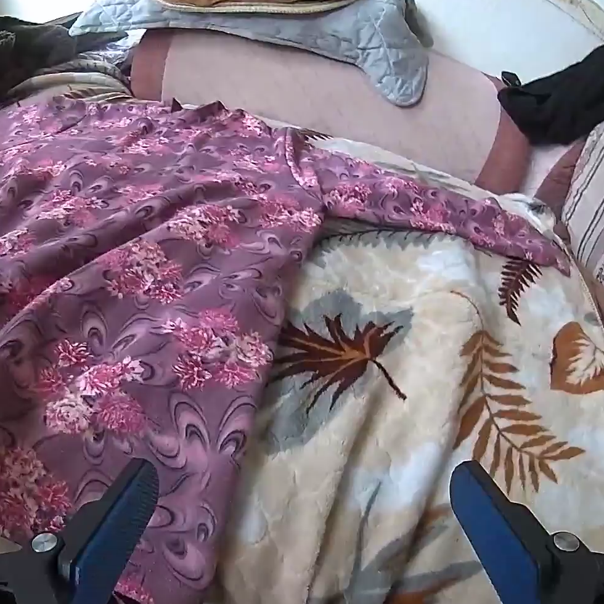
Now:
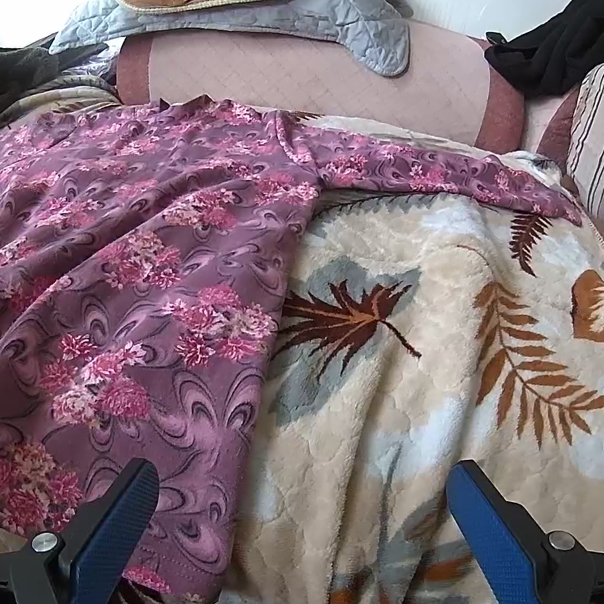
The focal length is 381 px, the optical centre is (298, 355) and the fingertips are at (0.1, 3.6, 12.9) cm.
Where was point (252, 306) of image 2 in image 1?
[250, 333]
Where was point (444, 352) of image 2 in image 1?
[428, 396]
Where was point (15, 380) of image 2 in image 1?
[10, 382]
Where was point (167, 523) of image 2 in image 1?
[155, 539]
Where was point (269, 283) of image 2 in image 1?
[268, 311]
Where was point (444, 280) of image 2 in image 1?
[434, 324]
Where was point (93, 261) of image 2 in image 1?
[95, 266]
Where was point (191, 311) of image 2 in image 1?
[191, 332]
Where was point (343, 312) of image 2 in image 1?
[336, 347]
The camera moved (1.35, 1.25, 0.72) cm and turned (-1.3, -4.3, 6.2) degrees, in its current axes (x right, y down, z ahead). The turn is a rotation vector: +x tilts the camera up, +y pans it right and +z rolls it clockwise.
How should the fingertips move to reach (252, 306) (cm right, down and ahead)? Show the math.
In image 1: (250, 333)
Lens distortion: small
Without the rotation = (250, 333) rotated by (1.3, 4.3, -6.2) degrees = (276, 328)
Disparity in x = 276 - 252 = 24 px
Pixels from centre = 276 - 298 = -22 px
Depth = (focal length · move right - pixels from centre · move ahead) / disparity = (381 · 1.35 - (-22) · 0.72) / 24 = (514.35 - (-15.84)) / 24 = 530.19 / 24 = 22.1 cm
Right of the camera = (x - centre x) · depth / focal length = (252 - 298) · 22.1 / 381 = -2.7 cm
Down from the camera = (y - centre y) · depth / focal length = (306 - 355) · 22.1 / 381 = -2.8 cm
Offset = (right, down, depth) - fingertips = (-2.7, -2.8, 22.1) - (0.1, 3.6, 12.9) = (-2.8, -6.4, 9.2) cm
Between the fingers? no
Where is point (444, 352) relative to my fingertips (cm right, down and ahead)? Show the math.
In image 1: (428, 396)
Lens distortion: small
Without the rotation = (428, 396) rotated by (1.3, 4.3, -6.2) degrees = (464, 372)
Disparity in x = 464 - 444 = 20 px
Pixels from centre = 464 - 298 = 166 px
Depth = (focal length · move right - pixels from centre · move ahead) / disparity = (381 · 1.35 - 166 · 0.72) / 20 = (514.35 - 119.52) / 20 = 394.83 / 20 = 19.7 cm
Right of the camera ≈ 7.9 cm
Down from the camera ≈ -0.2 cm
Offset = (right, down, depth) - fingertips = (7.9, -0.2, 19.7) - (0.1, 3.6, 12.9) = (7.8, -3.8, 6.8) cm
Between the fingers? no
